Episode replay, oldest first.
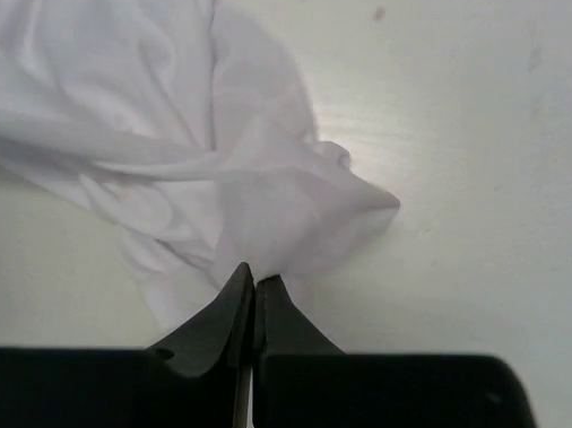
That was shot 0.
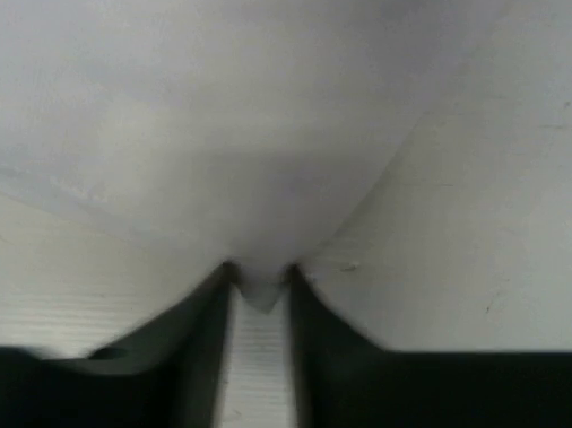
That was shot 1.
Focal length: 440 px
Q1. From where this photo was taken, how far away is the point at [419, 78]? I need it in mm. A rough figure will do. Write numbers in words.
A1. one hundred nine millimetres

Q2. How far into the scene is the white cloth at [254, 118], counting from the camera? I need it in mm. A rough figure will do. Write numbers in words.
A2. one hundred nineteen millimetres

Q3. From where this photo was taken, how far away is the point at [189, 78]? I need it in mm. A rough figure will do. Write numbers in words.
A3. one hundred fifteen millimetres

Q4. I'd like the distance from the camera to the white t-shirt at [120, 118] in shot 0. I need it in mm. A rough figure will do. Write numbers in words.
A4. three hundred nine millimetres

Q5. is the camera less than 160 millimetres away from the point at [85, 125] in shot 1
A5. yes

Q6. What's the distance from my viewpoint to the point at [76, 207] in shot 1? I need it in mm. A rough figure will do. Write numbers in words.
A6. one hundred forty-one millimetres

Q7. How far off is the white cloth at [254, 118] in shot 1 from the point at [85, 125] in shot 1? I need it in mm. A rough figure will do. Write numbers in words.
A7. forty-nine millimetres

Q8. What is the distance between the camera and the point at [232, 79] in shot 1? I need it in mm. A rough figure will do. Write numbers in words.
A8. one hundred fourteen millimetres

